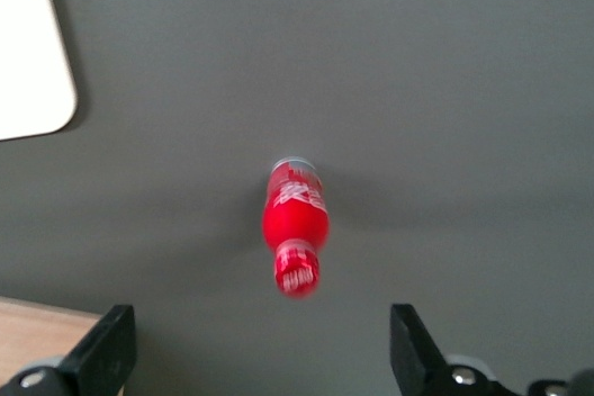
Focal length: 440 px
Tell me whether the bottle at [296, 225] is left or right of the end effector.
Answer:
right
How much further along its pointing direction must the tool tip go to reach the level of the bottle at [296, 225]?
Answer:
approx. 143 mm
